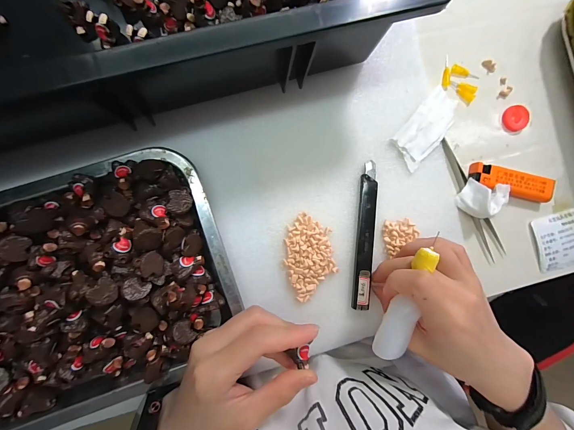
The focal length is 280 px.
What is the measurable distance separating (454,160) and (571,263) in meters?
0.162

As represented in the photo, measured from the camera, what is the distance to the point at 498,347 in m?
0.208

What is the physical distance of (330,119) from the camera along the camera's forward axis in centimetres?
26.0

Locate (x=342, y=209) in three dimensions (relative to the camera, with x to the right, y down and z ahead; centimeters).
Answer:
(5.2, -0.5, 26.1)

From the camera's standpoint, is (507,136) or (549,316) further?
(549,316)

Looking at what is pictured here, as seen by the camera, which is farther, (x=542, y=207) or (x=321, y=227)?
(x=542, y=207)

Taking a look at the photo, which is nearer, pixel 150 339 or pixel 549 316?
pixel 150 339

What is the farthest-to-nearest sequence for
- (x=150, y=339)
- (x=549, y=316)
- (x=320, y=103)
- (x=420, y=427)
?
1. (x=549, y=316)
2. (x=320, y=103)
3. (x=150, y=339)
4. (x=420, y=427)

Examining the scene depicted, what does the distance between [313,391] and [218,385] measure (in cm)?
10.0

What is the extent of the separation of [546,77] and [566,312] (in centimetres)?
42.8

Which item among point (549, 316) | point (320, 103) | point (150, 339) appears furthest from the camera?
point (549, 316)

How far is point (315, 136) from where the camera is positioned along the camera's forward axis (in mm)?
257

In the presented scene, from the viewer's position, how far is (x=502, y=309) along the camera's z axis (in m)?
0.523

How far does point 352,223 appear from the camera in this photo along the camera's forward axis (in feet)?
0.857

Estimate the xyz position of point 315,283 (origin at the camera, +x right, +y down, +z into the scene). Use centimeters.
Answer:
(2.6, 6.2, 25.3)

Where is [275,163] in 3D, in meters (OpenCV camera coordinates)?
(-0.011, -0.047, 0.252)

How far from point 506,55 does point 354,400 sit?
0.354 meters

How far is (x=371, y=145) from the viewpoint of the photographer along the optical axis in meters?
0.263

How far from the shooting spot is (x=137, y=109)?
0.722 feet

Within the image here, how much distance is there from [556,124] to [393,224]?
20.4 cm

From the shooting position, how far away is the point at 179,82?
0.736ft

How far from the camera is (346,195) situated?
261 mm

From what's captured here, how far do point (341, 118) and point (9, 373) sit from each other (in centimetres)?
33.7
